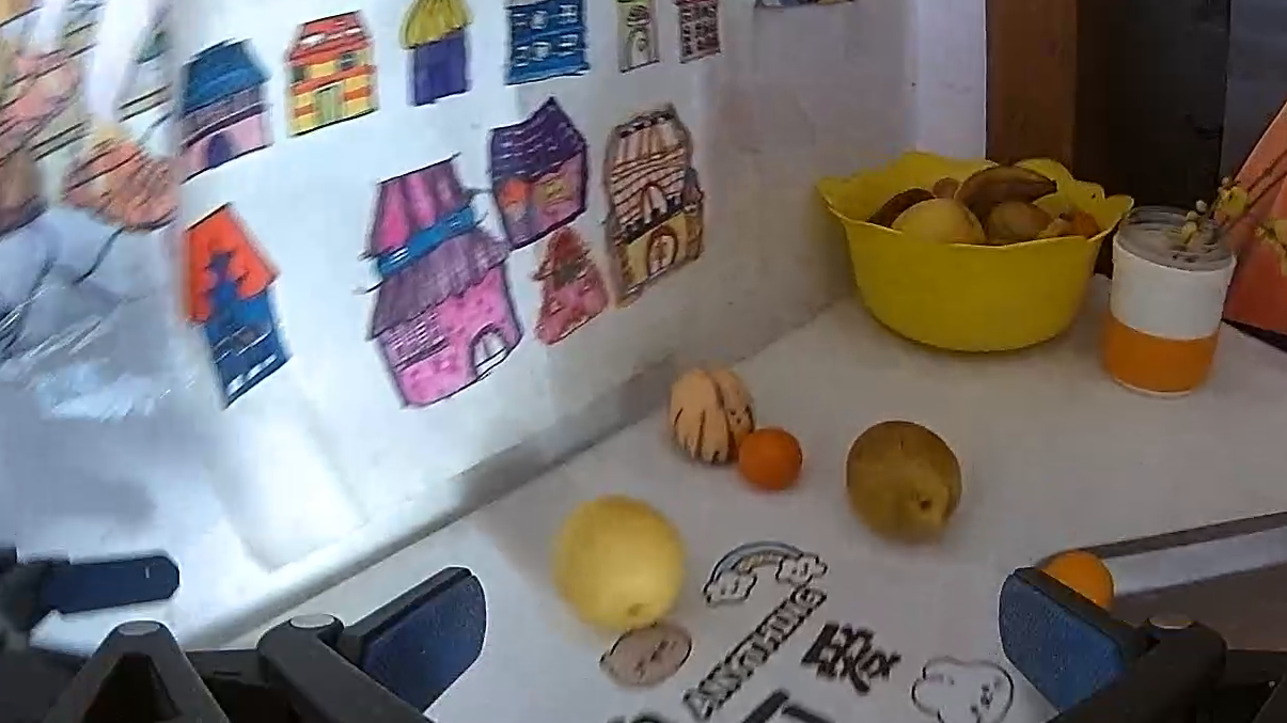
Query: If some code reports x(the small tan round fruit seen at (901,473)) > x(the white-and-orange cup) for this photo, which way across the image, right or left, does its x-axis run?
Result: Left.
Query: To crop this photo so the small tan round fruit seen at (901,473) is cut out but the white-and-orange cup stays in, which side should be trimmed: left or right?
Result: Left.
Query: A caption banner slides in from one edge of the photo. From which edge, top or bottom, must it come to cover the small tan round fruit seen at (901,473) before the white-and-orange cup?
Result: Bottom.
